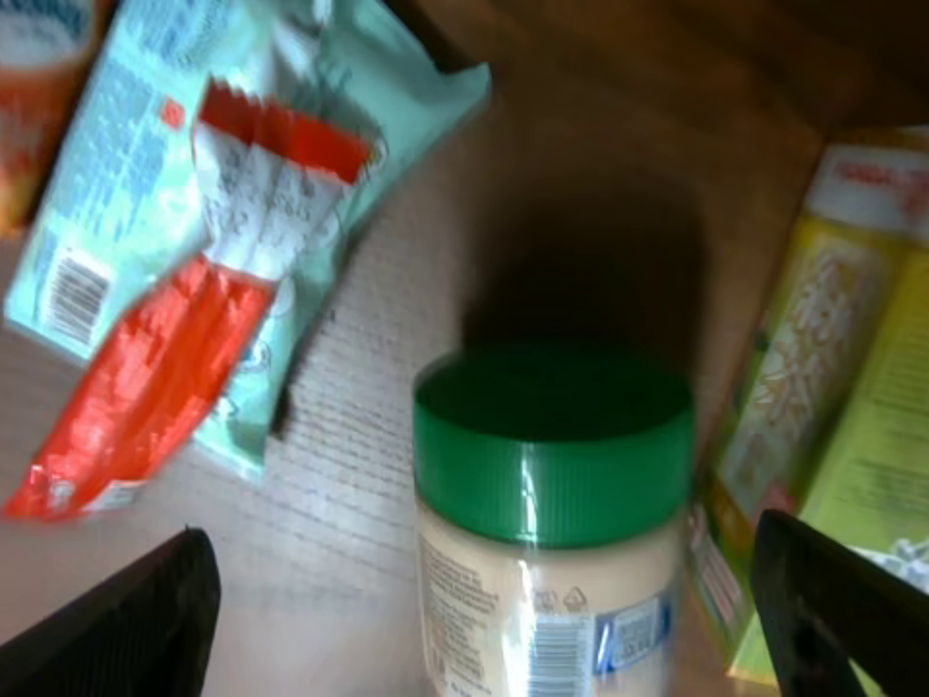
In this image, the jar located at (554, 508) sits on the gripper's right.
Measured sideways from the fingers, the position of the carton located at (902, 390) is 8.8 cm right.
Projected onto the approach axis, the distance from the fingertips to the jar located at (554, 508) comes to 2.8 cm.
The fingertips would come level with the carton located at (902, 390) after a forward move of 4.1 cm.
